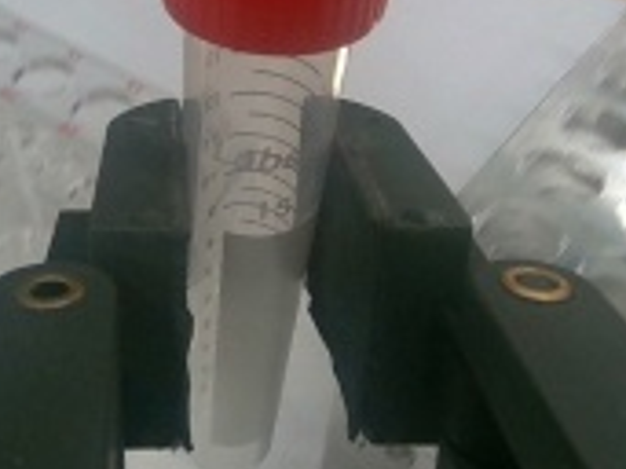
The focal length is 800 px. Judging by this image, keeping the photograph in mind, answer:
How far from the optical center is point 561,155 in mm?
199

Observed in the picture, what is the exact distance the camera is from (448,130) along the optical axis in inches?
12.67

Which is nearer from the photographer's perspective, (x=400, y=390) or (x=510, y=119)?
(x=400, y=390)

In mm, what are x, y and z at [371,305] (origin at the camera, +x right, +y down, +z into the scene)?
(5, 7, 80)

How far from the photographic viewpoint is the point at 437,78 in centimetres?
34.5

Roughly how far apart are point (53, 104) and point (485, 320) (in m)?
0.162

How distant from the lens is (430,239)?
0.078 m

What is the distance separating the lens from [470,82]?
0.346m

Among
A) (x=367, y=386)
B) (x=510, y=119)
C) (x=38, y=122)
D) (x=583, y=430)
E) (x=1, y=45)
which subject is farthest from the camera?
(x=510, y=119)

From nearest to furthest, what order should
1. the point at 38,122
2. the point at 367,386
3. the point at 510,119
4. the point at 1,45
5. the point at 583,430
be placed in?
the point at 583,430, the point at 367,386, the point at 38,122, the point at 1,45, the point at 510,119

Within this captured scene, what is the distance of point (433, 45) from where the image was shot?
363 mm

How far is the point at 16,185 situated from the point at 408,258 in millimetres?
133

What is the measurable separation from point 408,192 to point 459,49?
11.67 inches

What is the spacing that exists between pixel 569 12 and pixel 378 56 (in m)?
0.101

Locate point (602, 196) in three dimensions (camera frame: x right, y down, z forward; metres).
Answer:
(0.064, -0.009, 0.191)

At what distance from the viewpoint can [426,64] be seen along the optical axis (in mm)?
352

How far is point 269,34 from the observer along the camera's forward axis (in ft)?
0.202

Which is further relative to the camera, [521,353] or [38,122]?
[38,122]

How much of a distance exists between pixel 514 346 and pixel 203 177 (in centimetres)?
3.1

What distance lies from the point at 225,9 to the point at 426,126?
10.50 inches

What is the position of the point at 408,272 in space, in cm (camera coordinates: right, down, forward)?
(0.9, 0.4, 7.9)

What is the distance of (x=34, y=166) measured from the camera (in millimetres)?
188

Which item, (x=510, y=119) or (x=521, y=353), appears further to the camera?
(x=510, y=119)
